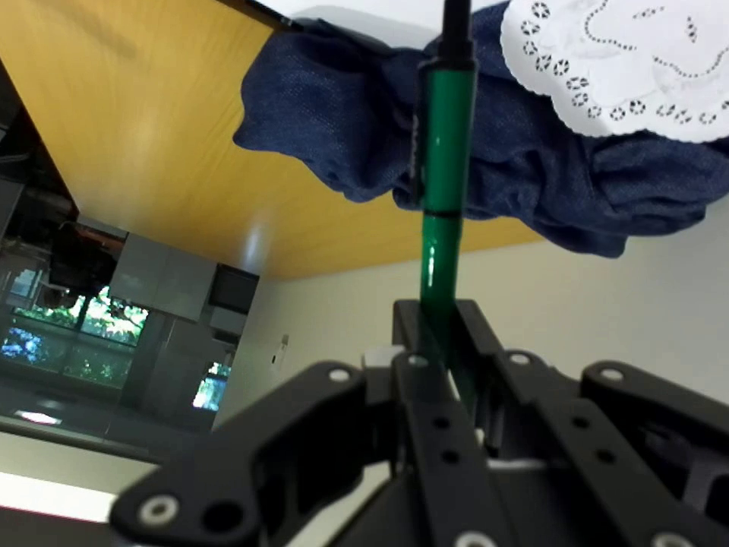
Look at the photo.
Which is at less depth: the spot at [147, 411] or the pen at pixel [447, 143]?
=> The pen at pixel [447, 143].
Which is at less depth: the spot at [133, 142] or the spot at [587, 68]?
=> The spot at [587, 68].
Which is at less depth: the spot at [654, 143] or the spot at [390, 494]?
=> The spot at [390, 494].
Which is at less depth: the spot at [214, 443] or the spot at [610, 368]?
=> The spot at [214, 443].
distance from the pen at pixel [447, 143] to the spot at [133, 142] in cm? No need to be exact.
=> 106 centimeters.
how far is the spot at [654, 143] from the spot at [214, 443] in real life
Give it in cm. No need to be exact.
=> 55 centimeters.
